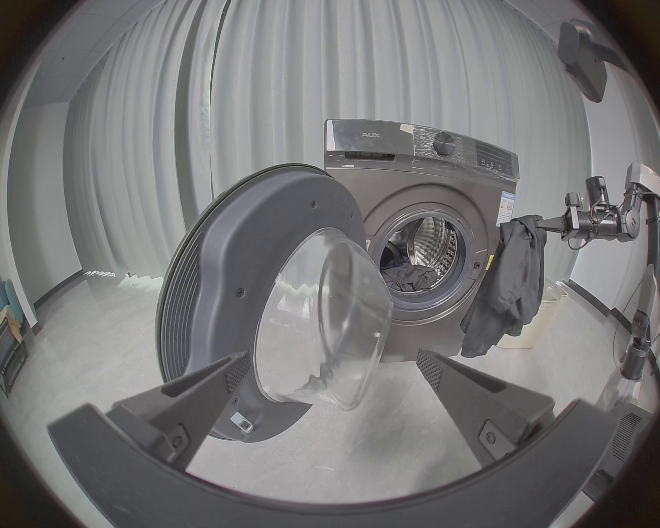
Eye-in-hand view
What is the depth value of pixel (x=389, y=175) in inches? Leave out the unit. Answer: 15.7
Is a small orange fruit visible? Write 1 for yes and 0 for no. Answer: 0
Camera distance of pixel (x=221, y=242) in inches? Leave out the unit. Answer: 4.7
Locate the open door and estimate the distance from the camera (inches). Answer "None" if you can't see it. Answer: (x=276, y=296), 6.9 inches
